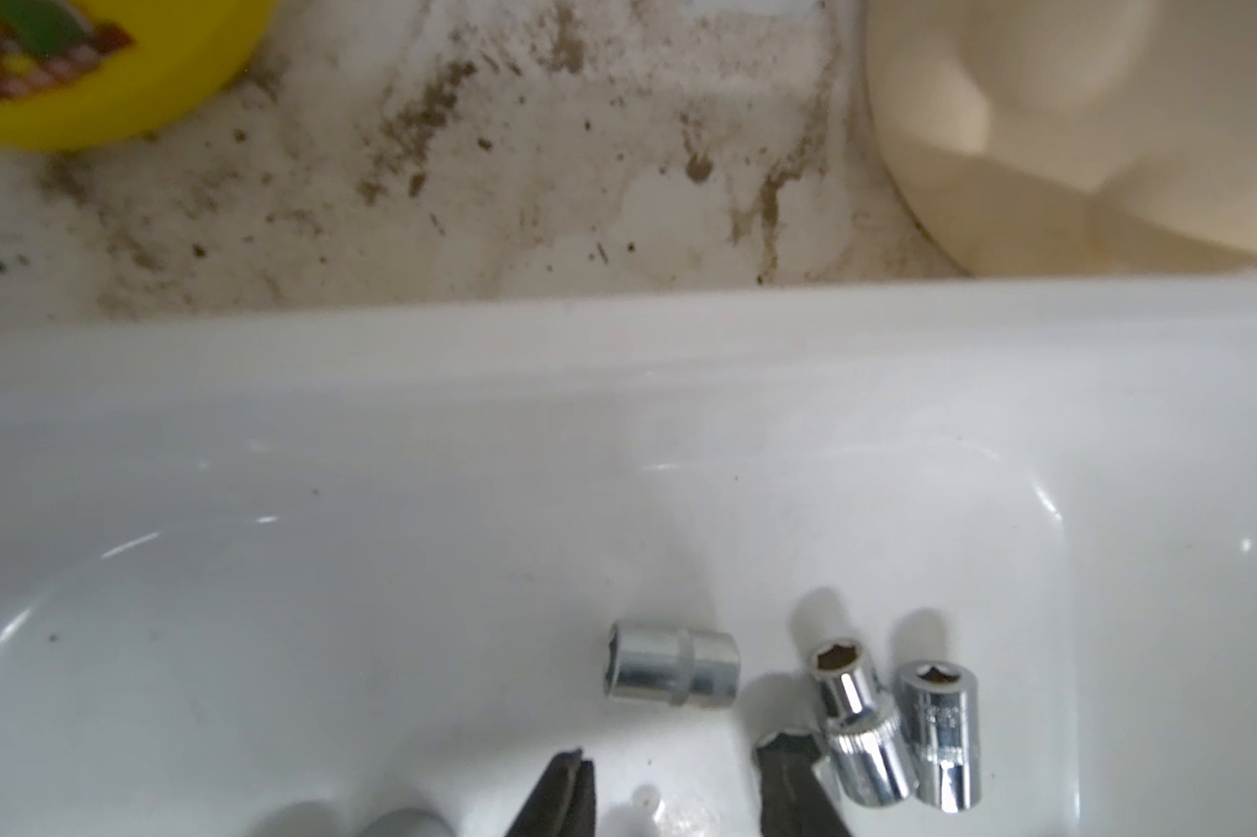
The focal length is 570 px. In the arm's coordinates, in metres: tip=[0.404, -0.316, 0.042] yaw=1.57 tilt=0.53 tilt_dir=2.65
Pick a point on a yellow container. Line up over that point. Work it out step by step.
Yellow container: pixel (35, 41)
Spot straight below the gripper: (647, 722)
Offset right in the picture ~ -0.072 m
Offset up in the picture ~ 0.091 m
Picture right, in the arm's axes = (cos(yaw), sin(yaw)) = (cos(1.57), sin(1.57)) = (0.001, 1.000)
Picture up, in the arm's axes = (-sin(yaw), cos(yaw)) = (-1.000, 0.001)
Move = offset right * picture right + offset up * picture up = -0.072 * (0.001, 1.000) + 0.091 * (-1.000, 0.001) = (-0.091, -0.072) m
New position = tip + move = (0.404, -0.316) + (-0.091, -0.072) = (0.313, -0.388) m
Distance to move = sqrt((-0.091)**2 + (-0.072)**2) = 0.116 m
Lined up before moving (within 0.02 m)? 0.116 >= 0.02, so no
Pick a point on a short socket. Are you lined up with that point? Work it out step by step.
Short socket: pixel (670, 663)
Spot straight below the gripper: (647, 722)
Offset right in the picture ~ 0.005 m
Offset up in the picture ~ 0.011 m
Picture right, in the arm's axes = (cos(yaw), sin(yaw)) = (cos(1.57), sin(1.57)) = (0.001, 1.000)
Picture up, in the arm's axes = (-sin(yaw), cos(yaw)) = (-1.000, 0.001)
Move = offset right * picture right + offset up * picture up = 0.005 * (0.001, 1.000) + 0.011 * (-1.000, 0.001) = (-0.011, 0.005) m
New position = tip + move = (0.404, -0.316) + (-0.011, 0.005) = (0.393, -0.311) m
Distance to move = sqrt((-0.011)**2 + 0.005**2) = 0.012 m
Lined up (within 0.02 m)? 0.012 < 0.02, so yes
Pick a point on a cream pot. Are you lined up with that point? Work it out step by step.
Cream pot: pixel (1086, 121)
Spot straight below the gripper: (647, 722)
Offset right in the picture ~ 0.047 m
Offset up in the picture ~ 0.092 m
Picture right, in the arm's axes = (cos(yaw), sin(yaw)) = (cos(1.57), sin(1.57)) = (0.001, 1.000)
Picture up, in the arm's axes = (-sin(yaw), cos(yaw)) = (-1.000, 0.001)
Move = offset right * picture right + offset up * picture up = 0.047 * (0.001, 1.000) + 0.092 * (-1.000, 0.001) = (-0.092, 0.047) m
New position = tip + move = (0.404, -0.316) + (-0.092, 0.047) = (0.312, -0.269) m
Distance to move = sqrt((-0.092)**2 + 0.047**2) = 0.103 m
Lined up (within 0.02 m)? 0.103 >= 0.02, so no
